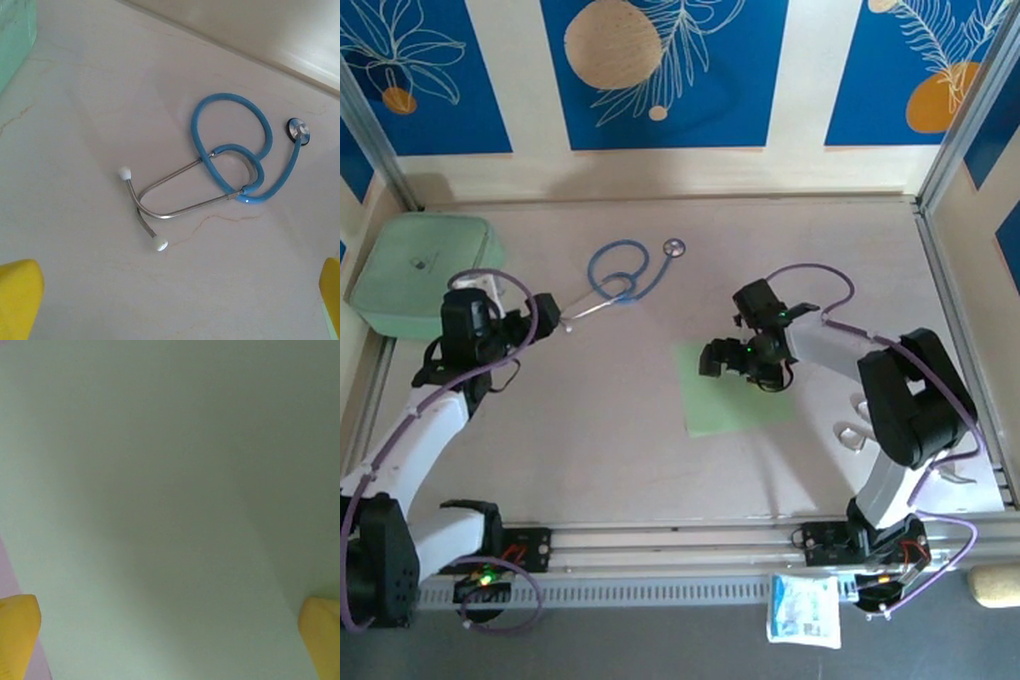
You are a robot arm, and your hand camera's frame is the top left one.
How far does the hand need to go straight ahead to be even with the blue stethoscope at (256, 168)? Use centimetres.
About 24.4 cm
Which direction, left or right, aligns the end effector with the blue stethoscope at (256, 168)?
Right
